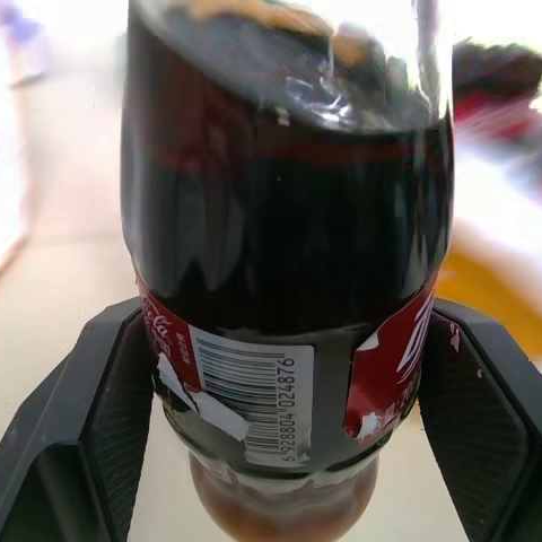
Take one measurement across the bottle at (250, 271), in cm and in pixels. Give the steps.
True size ≈ 4.3 cm
Edges: (136, 271), (436, 271)
Apparent size = 436 - 136 = 300 px
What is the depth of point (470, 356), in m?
0.068
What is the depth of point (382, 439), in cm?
7.4
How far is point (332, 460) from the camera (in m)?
0.071
